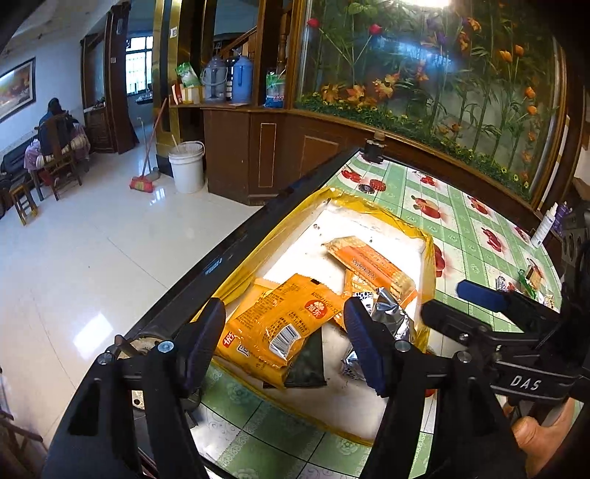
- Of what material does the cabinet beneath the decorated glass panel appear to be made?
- Wood
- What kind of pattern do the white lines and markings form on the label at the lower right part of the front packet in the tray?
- Barcode
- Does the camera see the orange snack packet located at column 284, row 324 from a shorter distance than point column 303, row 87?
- yes
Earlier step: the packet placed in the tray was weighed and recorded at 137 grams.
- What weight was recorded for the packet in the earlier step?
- The recorded weight of the packet was 137 grams.
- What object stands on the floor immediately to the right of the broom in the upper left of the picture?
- A white bucket
